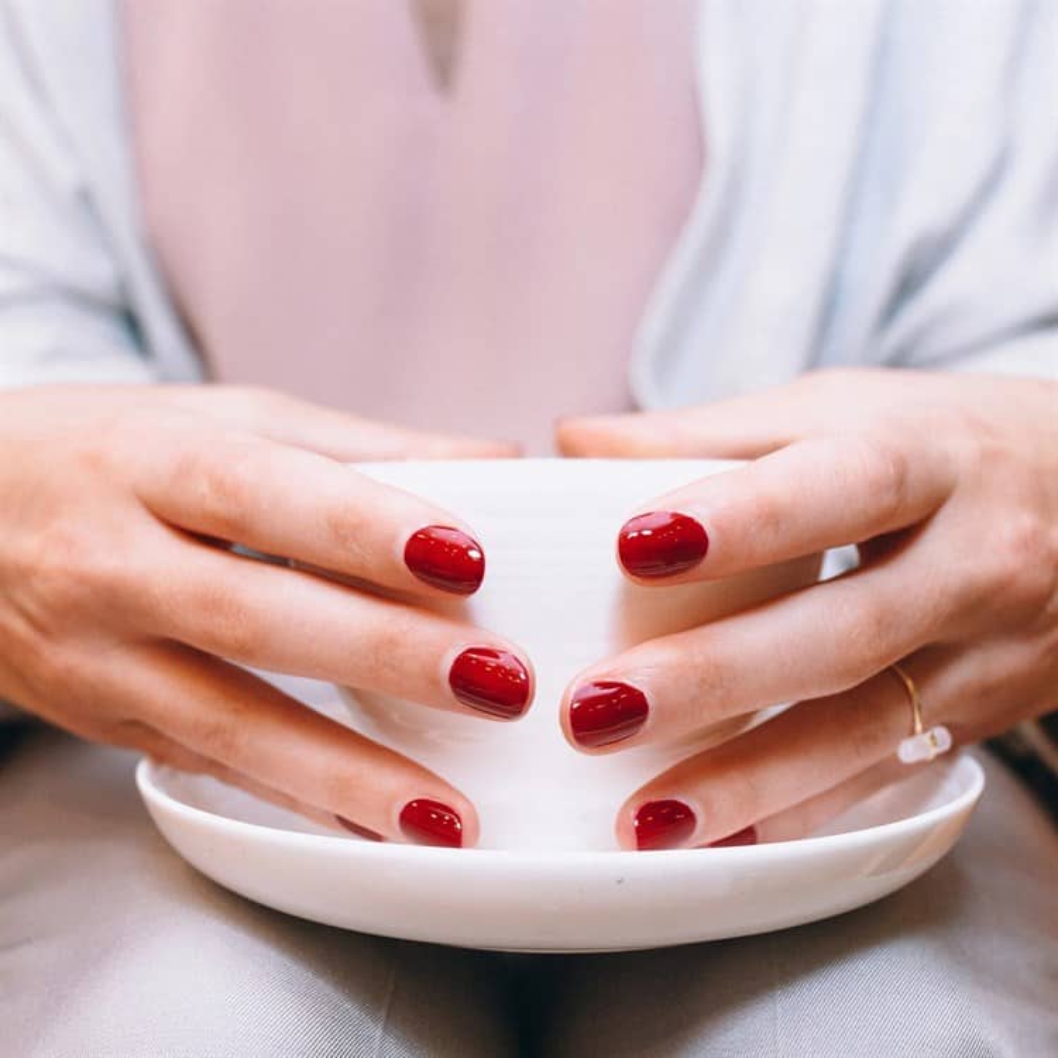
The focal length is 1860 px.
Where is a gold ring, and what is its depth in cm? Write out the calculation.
Location: (919, 731)
Edges: (897, 665), (928, 759)
Size in pixels = √((928 − 897)² + (759 − 665)²) = 99 px
Real size ≈ 2.0 cm
Depth = focal length × real size ÷ size in pixels = 1860 × 2.0 ÷ 99 = 37.6 cm
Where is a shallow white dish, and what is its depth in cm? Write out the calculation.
Location: (560, 882)
Edges: (201, 868), (955, 840)
Size in pixels = √((955 − 201)² + (868 − 840)²) = 755 px
Real size ≈ 12.4 cm
Depth = focal length × real size ÷ size in pixels = 1860 × 12.4 ÷ 755 = 30.5 cm
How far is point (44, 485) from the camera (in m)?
0.38
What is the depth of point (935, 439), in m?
0.36
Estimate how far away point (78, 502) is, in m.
0.37
